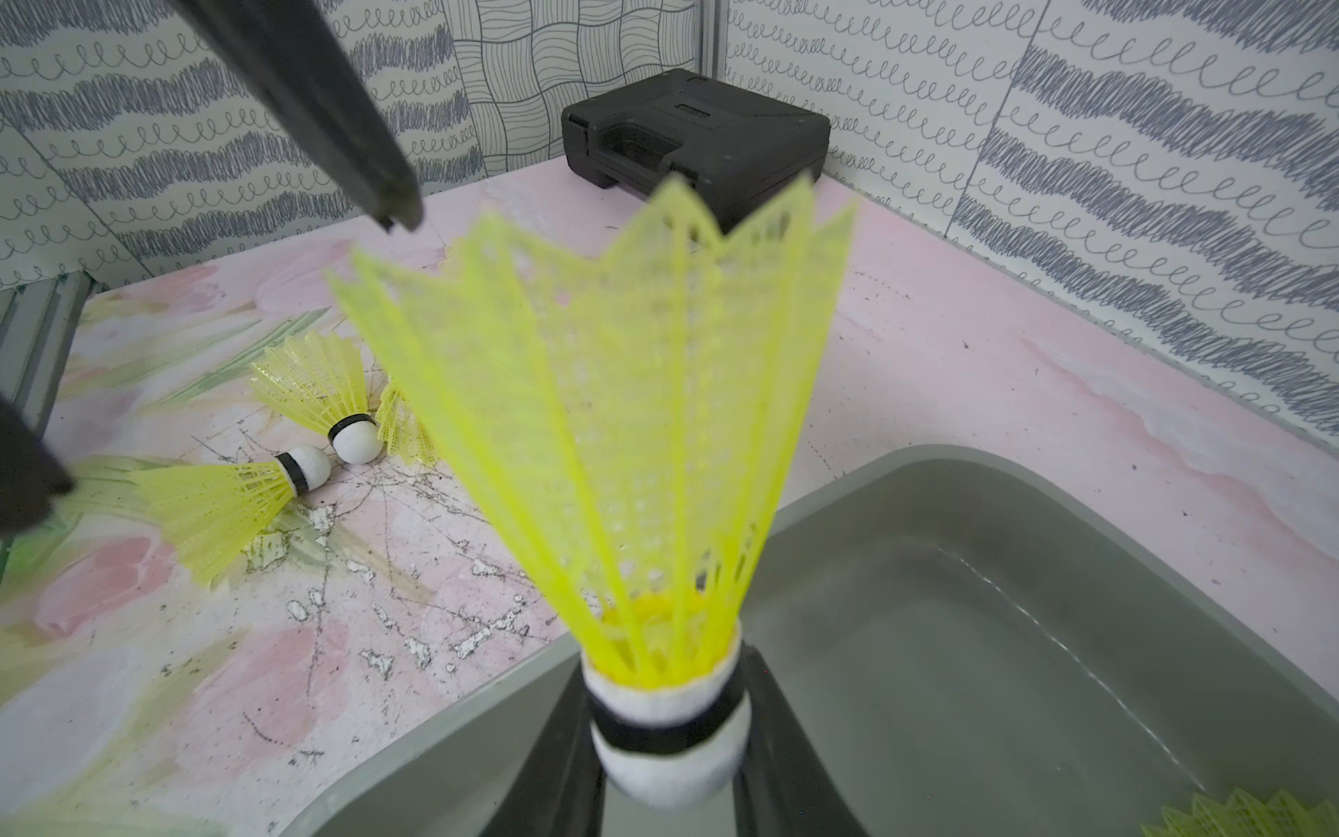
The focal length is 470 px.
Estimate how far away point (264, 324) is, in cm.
39.1
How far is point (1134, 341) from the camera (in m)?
0.38
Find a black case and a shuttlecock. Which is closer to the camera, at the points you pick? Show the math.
Black case: pixel (681, 123), depth ≈ 47.0 cm
Shuttlecock: pixel (309, 381), depth ≈ 29.2 cm
Depths: 29.2 < 47.0
Closer to the camera: shuttlecock
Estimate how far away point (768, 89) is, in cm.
60.2
